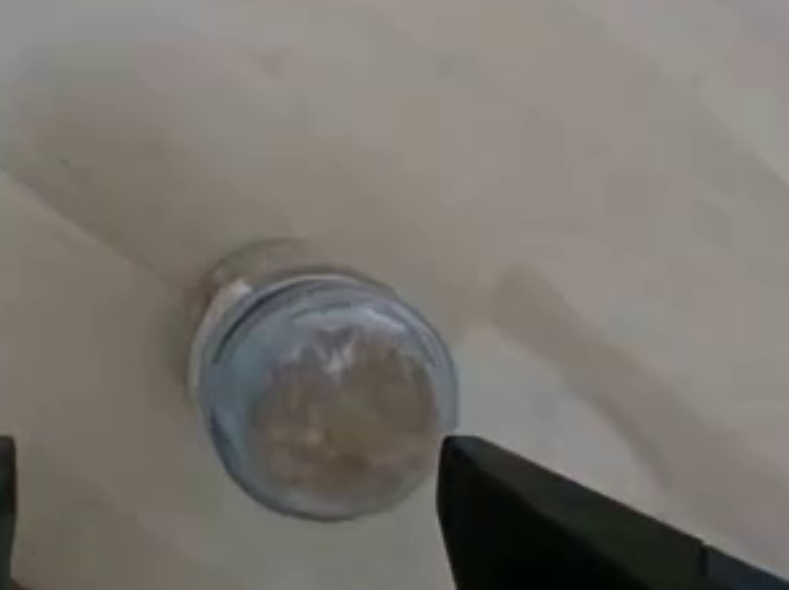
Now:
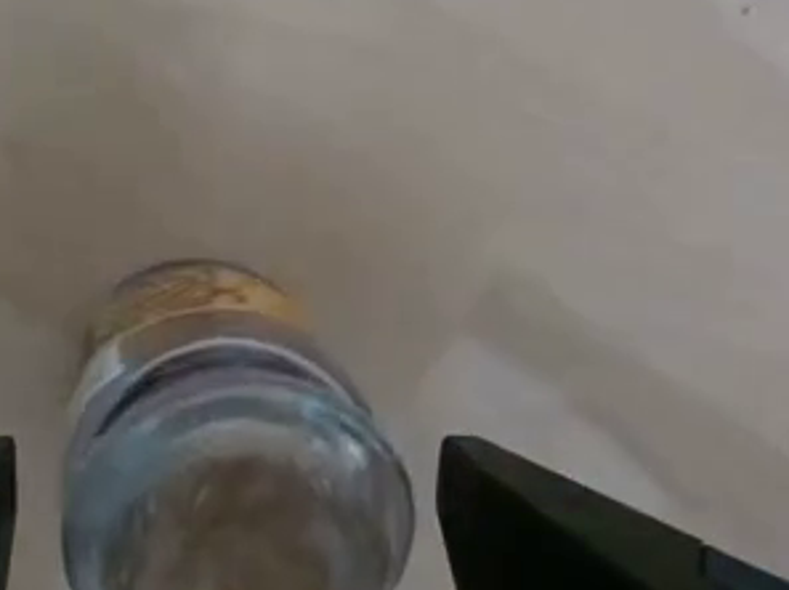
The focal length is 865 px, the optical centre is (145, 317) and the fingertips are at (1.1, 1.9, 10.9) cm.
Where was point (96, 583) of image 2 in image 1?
[236, 432]
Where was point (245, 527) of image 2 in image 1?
[345, 383]
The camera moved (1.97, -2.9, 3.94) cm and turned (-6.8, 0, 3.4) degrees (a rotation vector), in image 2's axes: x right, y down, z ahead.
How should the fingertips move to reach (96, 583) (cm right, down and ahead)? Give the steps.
Match in image 1: (236, 432)
Lens distortion: small
Corrected for the turn = (236, 432) rotated by (6.8, 0, -3.4) degrees = (239, 323)
Parallax in y = 323 - 583 = -260 px
Pixels from centre = 323 - 317 = 6 px
Depth = (focal length * move down - pixels from centre * move ahead) / parallax = (865 * (-2.9) - 6 * 3.94) / (-260) = (-2508.5 - 23.64) / (-260) = -2532.14 / (-260) = 9.7 cm
Right of the camera = (x - centre x) * depth / focal length = (96 - 145) * 9.7 / 865 = -0.5 cm
Down from the camera = (y - centre y) * depth / focal length = (583 - 317) * 9.7 / 865 = 3.0 cm
Offset = (right, down, depth) - fingertips = (-0.5, 3.0, 9.7) - (1.1, 1.9, 10.9) = (-1.6, 1.1, -1.2) cm
Between the fingers? yes
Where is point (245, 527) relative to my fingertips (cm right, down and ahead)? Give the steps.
Match in image 1: (345, 383)
Lens distortion: small
Corrected for the turn = (345, 383) rotated by (6.8, 0, -3.4) degrees = (345, 268)
Parallax in y = 268 - 527 = -259 px
Pixels from centre = 268 - 317 = -49 px
Depth = (focal length * move down - pixels from centre * move ahead) / parallax = (865 * (-2.9) - (-49) * 3.94) / (-259) = (-2508.5 - (-193.06)) / (-259) = -2315.44 / (-259) = 8.9 cm
Right of the camera = (x - centre x) * depth / focal length = (245 - 145) * 8.9 / 865 = 1.0 cm
Down from the camera = (y - centre y) * depth / focal length = (527 - 317) * 8.9 / 865 = 2.2 cm
Offset = (right, down, depth) - fingertips = (1.0, 2.2, 8.9) - (1.1, 1.9, 10.9) = (-0.1, 0.3, -2.0) cm
Between the fingers? yes
